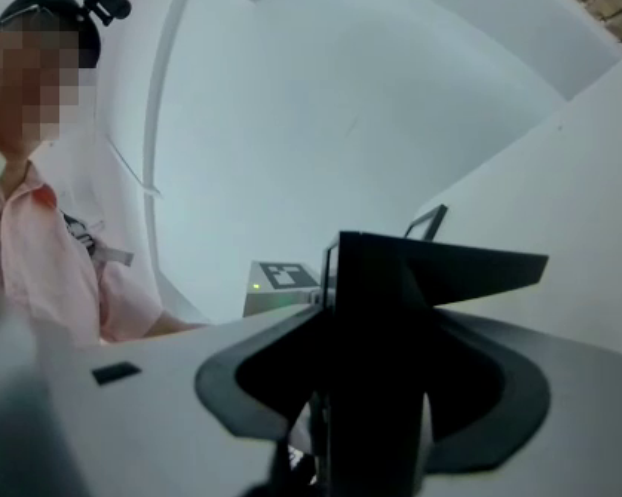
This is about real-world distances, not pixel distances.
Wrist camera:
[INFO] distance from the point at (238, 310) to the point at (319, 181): 123.3 cm.
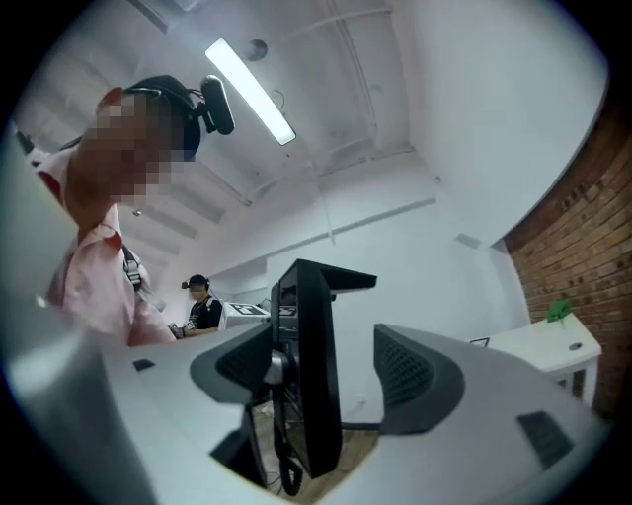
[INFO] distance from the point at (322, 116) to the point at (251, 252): 215.6 cm.
